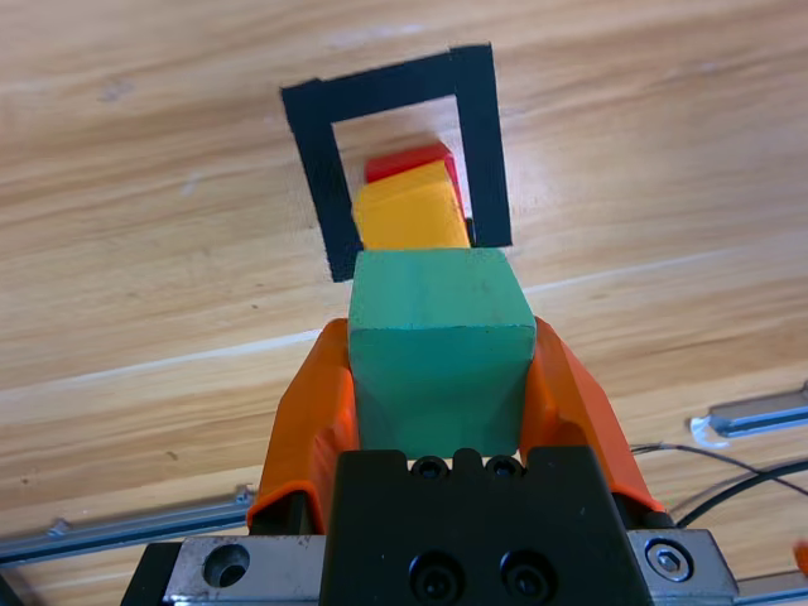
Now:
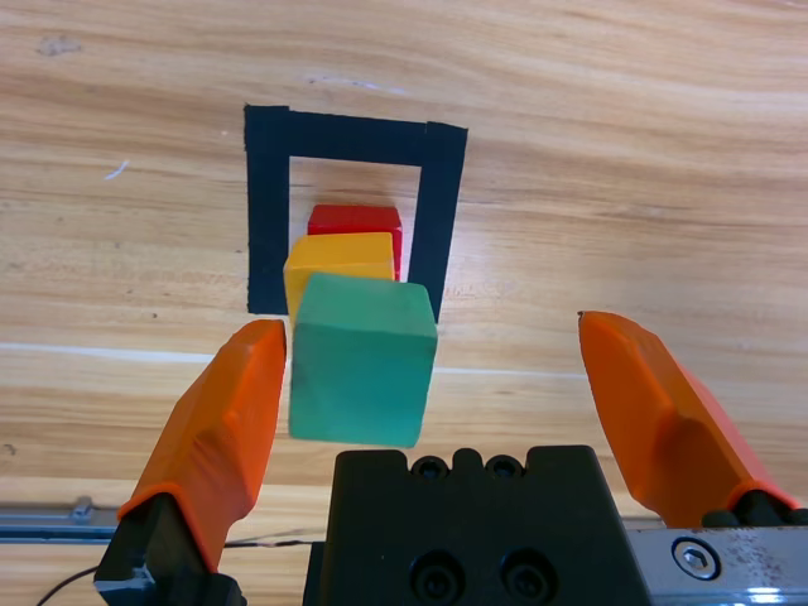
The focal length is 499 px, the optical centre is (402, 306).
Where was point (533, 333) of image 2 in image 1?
[610, 230]
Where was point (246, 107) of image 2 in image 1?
[282, 91]
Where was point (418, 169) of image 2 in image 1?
[453, 98]
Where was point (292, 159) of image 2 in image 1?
[334, 126]
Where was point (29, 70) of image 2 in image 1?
[99, 119]
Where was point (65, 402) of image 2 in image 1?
[202, 404]
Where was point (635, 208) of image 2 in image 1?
[686, 69]
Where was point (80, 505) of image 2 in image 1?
[239, 492]
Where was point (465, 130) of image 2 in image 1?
[488, 45]
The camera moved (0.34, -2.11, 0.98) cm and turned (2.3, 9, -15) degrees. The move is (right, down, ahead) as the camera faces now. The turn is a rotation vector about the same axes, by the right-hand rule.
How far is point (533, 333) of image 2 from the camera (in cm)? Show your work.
Match in image 1: (610, 230)
Lens distortion: small
With the camera's turn undone = (610, 230) rotated by (-2.3, -9, 15) degrees = (532, 297)
Parallax in y = 297 − 333 = -36 px
Pixels from centre = 297 − 306 = -9 px
Depth = (focal length × move down − pixels from centre × move ahead) ÷ parallax = (499 × (-2.11) − (-9) × 0.98) ÷ (-36) = (-1052.89 − (-8.82)) ÷ (-36) = -1044.07 ÷ (-36) = 29.0 cm
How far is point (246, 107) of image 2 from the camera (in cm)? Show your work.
Match in image 1: (282, 91)
Lens distortion: small
With the camera's turn undone = (282, 91) rotated by (-2.3, -9, 15) degrees = (259, 71)
Parallax in y = 71 − 107 = -36 px
Pixels from centre = 71 − 306 = -235 px
Depth = (focal length × move down − pixels from centre × move ahead) ÷ parallax = (499 × (-2.11) − (-235) × 0.98) ÷ (-36) = (-1052.89 − (-230.3)) ÷ (-36) = -822.59 ÷ (-36) = 22.8 cm
